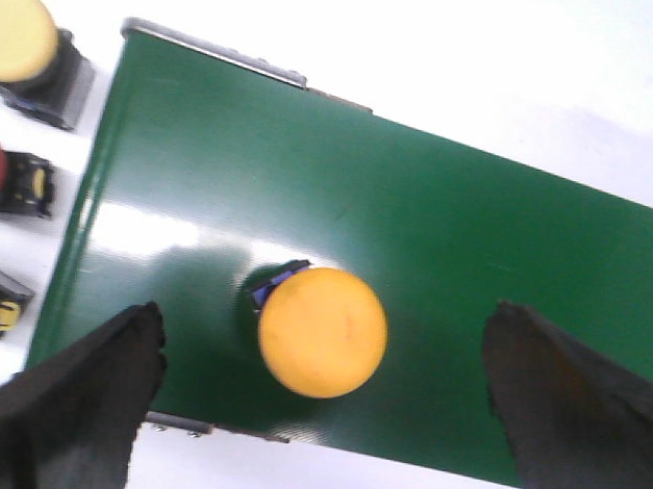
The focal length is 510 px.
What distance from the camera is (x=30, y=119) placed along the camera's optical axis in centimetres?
26.1

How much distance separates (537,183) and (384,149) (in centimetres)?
8.0

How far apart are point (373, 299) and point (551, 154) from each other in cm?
21.7

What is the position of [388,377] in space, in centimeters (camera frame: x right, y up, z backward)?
(2.8, -5.9, -23.2)

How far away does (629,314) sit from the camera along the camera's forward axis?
0.853ft

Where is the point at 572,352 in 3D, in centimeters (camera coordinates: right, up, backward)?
(4.0, -1.7, -8.4)

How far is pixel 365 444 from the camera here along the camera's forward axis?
8.99 inches

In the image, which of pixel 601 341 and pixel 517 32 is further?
pixel 517 32

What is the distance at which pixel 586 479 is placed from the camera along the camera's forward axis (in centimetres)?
7.8

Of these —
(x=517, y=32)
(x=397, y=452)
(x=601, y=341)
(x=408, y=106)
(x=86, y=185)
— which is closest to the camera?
(x=86, y=185)

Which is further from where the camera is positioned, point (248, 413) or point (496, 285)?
point (496, 285)

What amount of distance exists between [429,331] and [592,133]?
7.95 inches

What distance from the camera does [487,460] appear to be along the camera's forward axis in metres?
0.240

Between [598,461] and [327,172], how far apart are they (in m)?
0.171

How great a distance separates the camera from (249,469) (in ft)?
0.941

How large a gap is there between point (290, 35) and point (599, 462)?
0.275m

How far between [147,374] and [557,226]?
21.4cm

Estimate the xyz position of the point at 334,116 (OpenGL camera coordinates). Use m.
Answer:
(0.004, 0.059, -0.230)

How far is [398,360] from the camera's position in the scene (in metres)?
0.233

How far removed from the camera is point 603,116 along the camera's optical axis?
34.4cm

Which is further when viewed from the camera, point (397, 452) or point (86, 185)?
point (397, 452)

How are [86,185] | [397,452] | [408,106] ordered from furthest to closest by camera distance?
[408,106], [397,452], [86,185]

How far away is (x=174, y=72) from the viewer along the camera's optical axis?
21.5 centimetres
